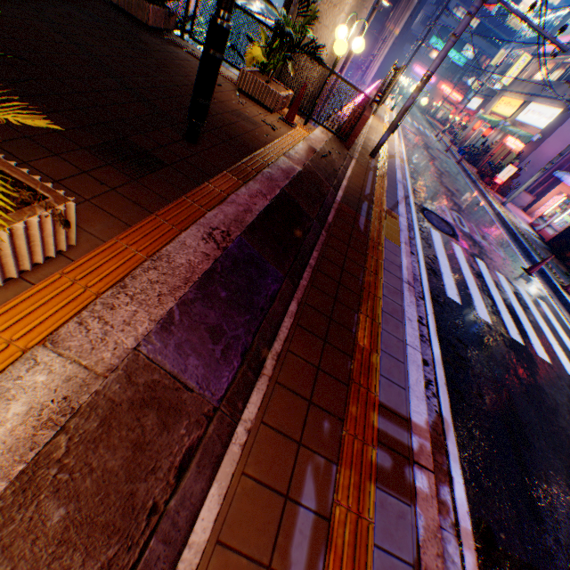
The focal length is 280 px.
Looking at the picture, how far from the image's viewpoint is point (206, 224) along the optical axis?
285cm

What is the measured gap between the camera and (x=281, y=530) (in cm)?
171

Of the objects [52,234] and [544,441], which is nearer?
[52,234]

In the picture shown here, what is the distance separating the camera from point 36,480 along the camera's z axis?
4.07 feet

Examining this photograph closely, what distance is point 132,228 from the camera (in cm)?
245

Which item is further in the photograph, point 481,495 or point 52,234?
point 481,495

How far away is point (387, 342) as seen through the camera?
3355 mm

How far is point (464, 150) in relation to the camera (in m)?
27.3

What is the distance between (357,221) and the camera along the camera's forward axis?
5297mm

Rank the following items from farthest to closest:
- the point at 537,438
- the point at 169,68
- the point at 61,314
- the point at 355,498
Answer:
the point at 169,68
the point at 537,438
the point at 355,498
the point at 61,314

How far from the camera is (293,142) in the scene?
19.5ft

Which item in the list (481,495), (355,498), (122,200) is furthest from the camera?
(481,495)

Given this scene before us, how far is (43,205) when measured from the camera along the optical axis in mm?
1646

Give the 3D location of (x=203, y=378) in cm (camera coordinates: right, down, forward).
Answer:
(-56, 65, 197)

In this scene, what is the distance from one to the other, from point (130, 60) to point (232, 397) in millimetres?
5884

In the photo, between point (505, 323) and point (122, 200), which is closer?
point (122, 200)

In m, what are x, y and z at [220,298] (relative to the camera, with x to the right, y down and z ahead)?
(-0.55, 0.12, 2.41)

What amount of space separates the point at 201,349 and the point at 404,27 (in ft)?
179

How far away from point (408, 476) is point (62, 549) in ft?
7.52

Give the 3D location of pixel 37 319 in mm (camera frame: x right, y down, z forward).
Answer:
(-1449, 201, 1671)

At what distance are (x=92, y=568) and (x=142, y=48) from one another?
747 centimetres

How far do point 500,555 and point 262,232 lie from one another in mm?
3760

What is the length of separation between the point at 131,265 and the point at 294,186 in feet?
9.89
